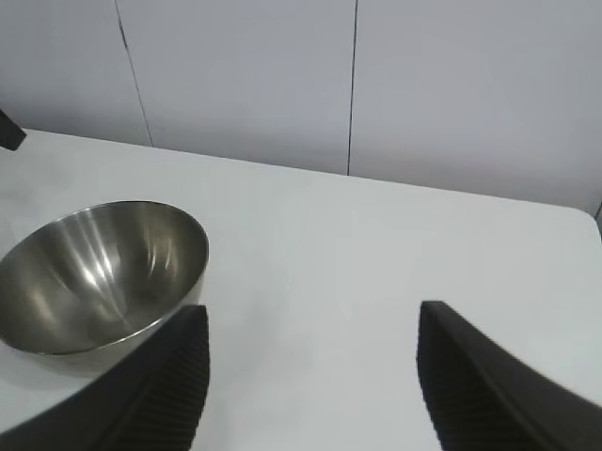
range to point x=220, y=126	746 millimetres
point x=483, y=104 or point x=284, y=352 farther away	point x=483, y=104
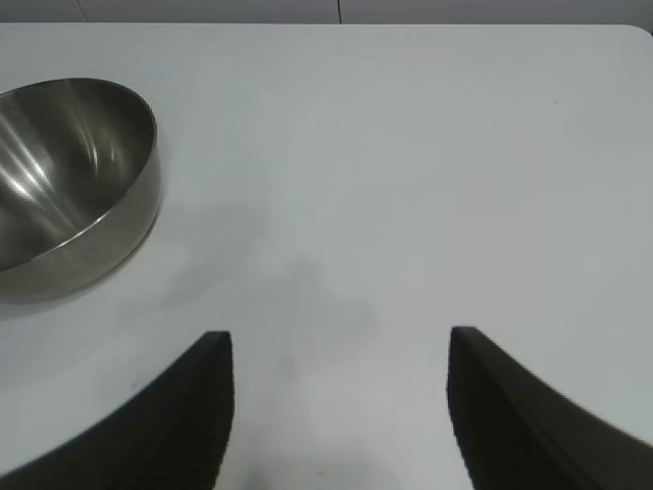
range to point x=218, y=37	585 millimetres
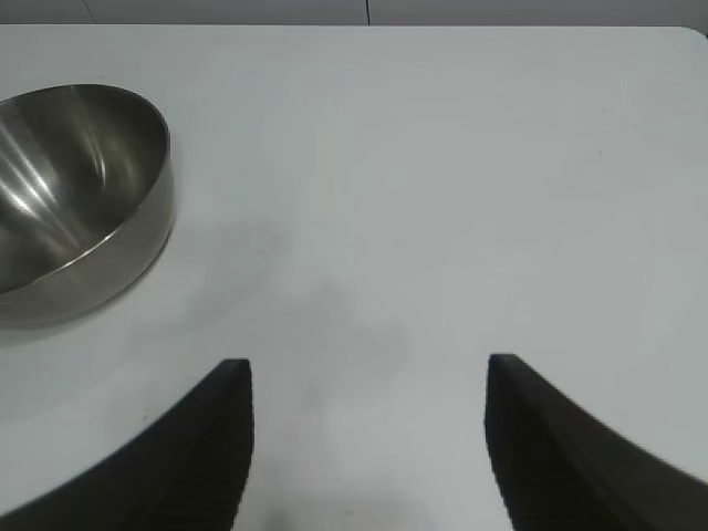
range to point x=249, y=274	368 millimetres
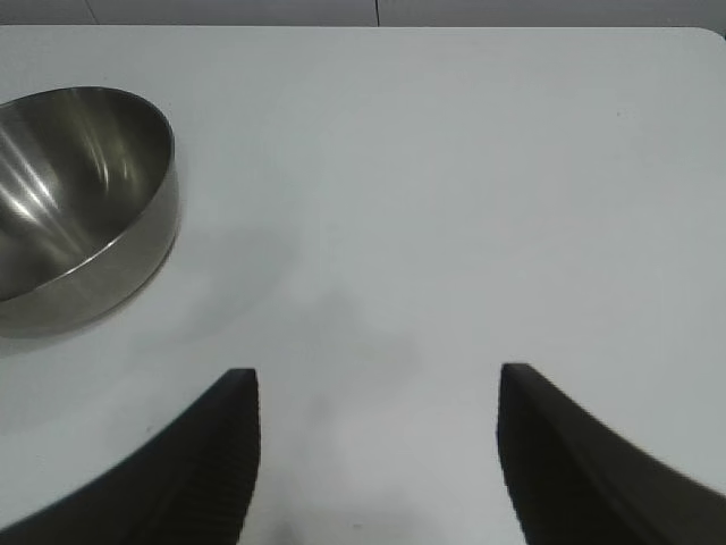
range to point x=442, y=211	403 millimetres
